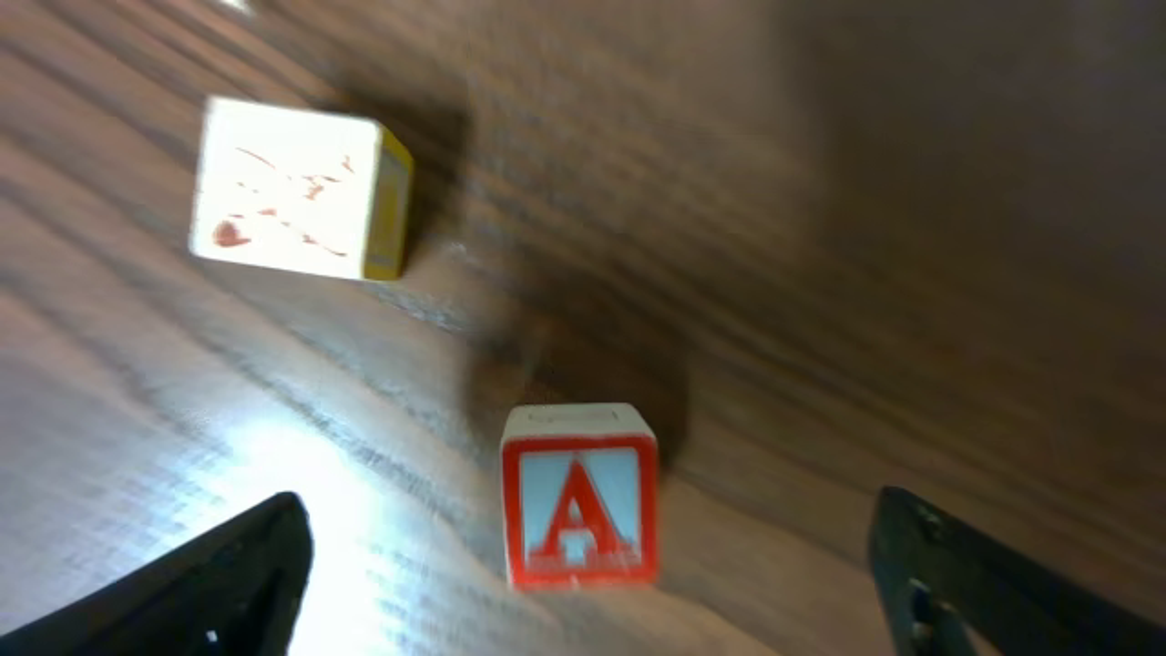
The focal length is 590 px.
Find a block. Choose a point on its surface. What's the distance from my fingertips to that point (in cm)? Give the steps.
Where the fingertips would meet: pixel (576, 542), depth ~ 9.5 cm
Block: pixel (576, 447), depth ~ 11.2 cm
Ahead = object depth - fingertip depth = 11.2 - 9.5 = 1.7 cm
Right of the fingertips ~ 0.0 cm
Down from the fingertips ~ -1.2 cm
Straight-line distance = sqrt(ahead**2 + right**2 + down**2) = sqrt(1.7**2 + 0.0**2 + (-1.2)**2) = 2.1 cm
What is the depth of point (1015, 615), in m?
0.06
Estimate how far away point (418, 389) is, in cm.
14.0
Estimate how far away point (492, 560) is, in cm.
14.3
